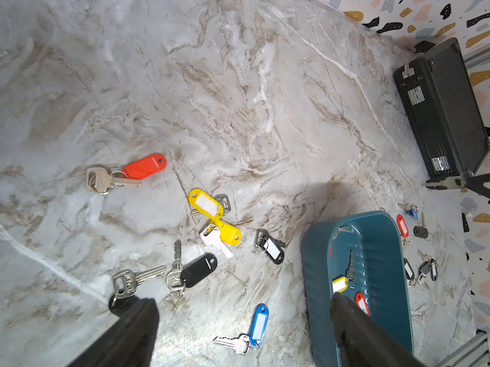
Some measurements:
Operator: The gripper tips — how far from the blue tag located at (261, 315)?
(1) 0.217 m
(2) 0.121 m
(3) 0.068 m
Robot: (1) 0.217 m
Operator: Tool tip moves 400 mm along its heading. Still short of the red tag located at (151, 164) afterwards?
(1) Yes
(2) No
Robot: (2) No
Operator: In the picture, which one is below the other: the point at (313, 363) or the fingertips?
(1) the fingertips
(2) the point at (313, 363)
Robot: (2) the point at (313, 363)
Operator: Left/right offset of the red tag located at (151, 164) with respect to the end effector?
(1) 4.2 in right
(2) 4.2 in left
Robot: (2) 4.2 in left
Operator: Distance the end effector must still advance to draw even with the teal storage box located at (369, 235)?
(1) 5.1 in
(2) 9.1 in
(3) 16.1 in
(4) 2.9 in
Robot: (2) 9.1 in
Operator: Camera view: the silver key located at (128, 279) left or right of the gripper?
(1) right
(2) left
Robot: (2) left
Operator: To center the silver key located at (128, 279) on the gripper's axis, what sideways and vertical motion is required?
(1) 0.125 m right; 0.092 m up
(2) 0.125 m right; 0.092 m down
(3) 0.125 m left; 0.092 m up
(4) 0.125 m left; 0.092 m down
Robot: (4) 0.125 m left; 0.092 m down
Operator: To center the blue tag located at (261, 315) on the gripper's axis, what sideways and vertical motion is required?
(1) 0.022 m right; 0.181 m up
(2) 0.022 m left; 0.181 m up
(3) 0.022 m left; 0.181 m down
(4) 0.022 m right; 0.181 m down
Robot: (4) 0.022 m right; 0.181 m down
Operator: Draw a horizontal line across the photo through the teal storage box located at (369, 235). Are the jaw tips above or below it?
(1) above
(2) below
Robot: (2) below
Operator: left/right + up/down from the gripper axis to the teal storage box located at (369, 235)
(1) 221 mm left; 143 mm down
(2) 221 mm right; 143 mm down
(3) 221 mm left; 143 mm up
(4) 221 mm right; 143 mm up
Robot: (2) 221 mm right; 143 mm down
